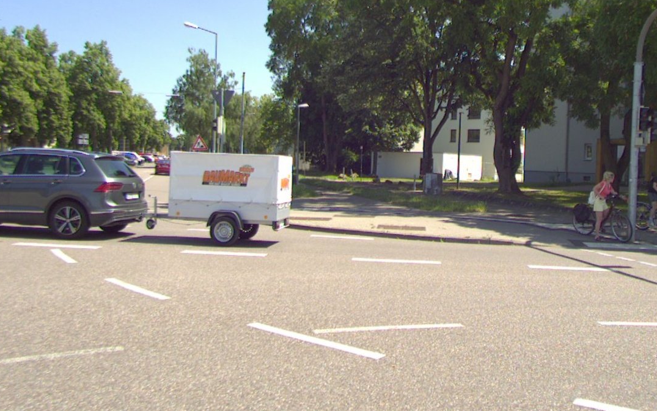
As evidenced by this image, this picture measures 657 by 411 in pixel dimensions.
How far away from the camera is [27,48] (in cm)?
5836

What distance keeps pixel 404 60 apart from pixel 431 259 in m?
25.7

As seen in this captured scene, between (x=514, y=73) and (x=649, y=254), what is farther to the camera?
(x=514, y=73)

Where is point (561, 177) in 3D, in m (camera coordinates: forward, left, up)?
(47.77, -18.87, 2.21)

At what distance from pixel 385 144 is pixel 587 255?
5818 cm

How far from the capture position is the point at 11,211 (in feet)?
38.7

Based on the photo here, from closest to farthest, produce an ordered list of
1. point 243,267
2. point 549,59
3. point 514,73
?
point 243,267, point 549,59, point 514,73

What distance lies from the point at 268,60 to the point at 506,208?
51051mm

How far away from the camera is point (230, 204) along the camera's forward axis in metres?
11.5

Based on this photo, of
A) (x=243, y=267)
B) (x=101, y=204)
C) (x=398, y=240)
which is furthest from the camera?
(x=398, y=240)

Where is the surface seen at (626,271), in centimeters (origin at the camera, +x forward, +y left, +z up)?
(922, -466, -100)

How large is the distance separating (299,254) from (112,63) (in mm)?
77220

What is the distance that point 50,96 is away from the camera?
65322 millimetres

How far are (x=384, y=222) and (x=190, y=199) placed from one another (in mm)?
6150

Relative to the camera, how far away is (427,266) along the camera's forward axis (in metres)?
9.28

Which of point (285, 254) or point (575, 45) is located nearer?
point (285, 254)

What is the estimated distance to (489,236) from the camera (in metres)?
13.7

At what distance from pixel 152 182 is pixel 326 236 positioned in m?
3.77

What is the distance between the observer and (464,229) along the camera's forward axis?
15080mm

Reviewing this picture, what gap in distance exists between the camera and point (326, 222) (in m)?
16.1

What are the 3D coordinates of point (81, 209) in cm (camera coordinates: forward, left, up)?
(1172, 456, -6)

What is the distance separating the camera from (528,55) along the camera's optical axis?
2872 centimetres

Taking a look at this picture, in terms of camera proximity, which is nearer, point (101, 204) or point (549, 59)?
point (101, 204)
